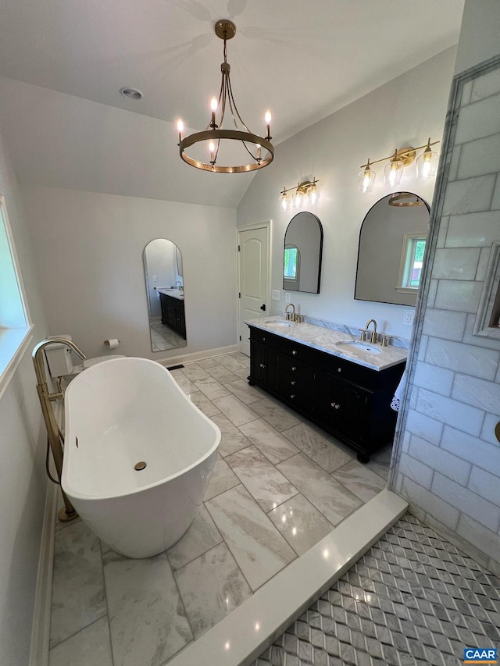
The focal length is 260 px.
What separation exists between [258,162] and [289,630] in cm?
253

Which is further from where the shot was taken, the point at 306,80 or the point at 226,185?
the point at 226,185

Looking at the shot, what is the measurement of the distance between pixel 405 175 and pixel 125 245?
3.22 meters

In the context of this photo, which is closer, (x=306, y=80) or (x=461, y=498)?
(x=461, y=498)

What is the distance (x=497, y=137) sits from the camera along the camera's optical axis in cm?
117

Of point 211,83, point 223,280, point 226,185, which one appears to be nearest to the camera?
point 211,83

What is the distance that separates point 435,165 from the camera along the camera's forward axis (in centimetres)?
187

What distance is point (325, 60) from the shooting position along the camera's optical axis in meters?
1.83

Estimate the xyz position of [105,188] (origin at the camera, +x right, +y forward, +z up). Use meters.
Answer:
(-1.75, 3.19, 1.75)

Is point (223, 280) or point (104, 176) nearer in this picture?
point (104, 176)

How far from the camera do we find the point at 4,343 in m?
1.64

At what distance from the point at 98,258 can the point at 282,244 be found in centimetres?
236

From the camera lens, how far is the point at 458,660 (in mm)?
1073

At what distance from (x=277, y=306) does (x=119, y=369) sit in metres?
2.07

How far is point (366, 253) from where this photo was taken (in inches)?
96.3

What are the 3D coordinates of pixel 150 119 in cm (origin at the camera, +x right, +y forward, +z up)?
(-97, 257, 209)

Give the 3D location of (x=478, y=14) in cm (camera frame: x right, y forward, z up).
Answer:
(99, 114, 139)

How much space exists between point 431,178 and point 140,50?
2.17 metres

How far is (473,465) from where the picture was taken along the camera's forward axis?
138cm

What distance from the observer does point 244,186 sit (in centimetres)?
379

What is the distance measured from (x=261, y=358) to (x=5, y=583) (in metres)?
2.54

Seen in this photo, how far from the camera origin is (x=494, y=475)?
4.30ft

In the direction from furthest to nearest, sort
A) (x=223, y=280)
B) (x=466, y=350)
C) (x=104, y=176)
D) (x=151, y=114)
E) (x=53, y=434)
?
(x=223, y=280) → (x=104, y=176) → (x=151, y=114) → (x=53, y=434) → (x=466, y=350)
